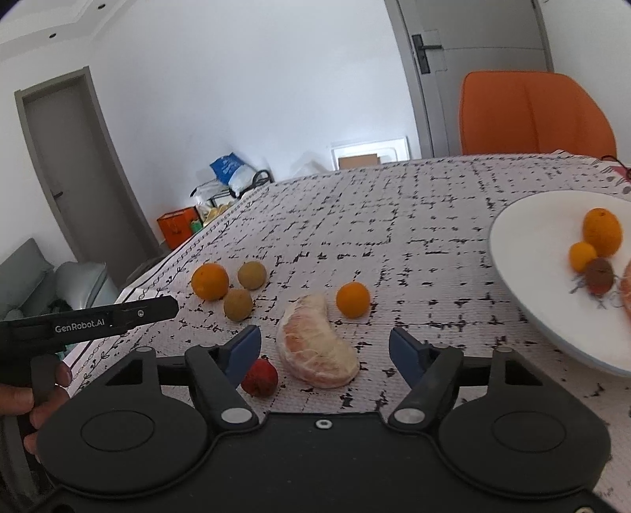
Does the peeled citrus segment located at [316, 347] lie farther from the camera than the spot at [129, 58]?
no

The spot at [115, 214] is it farther from camera than the white plate located at [525, 253]?
yes

Which one is closer up, the small red fruit located at [259, 377] or the spot at [269, 30]?
small red fruit located at [259, 377]

How distant is the spot at [235, 199] from the small red fruit located at [259, 377]? (in centimetres)
193.9

How much distance lies between the peeled citrus segment located at [316, 347] and the white plate located at [525, 253], point to point? (in centimetres)
16.6

